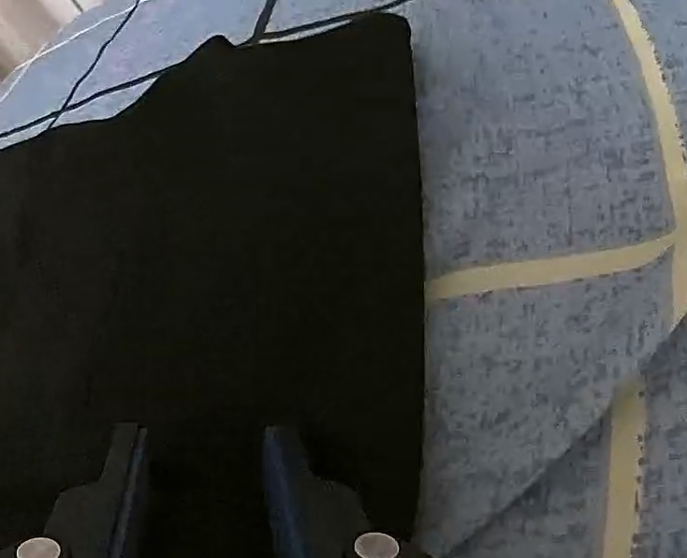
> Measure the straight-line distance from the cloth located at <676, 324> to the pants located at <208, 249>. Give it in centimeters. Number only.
12.6
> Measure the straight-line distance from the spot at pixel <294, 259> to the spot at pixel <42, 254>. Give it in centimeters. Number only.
11.1
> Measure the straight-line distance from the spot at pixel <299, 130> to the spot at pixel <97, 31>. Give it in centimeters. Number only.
35.7
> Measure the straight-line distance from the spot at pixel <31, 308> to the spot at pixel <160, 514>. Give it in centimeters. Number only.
10.0
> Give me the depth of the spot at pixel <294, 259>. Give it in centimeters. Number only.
15.2
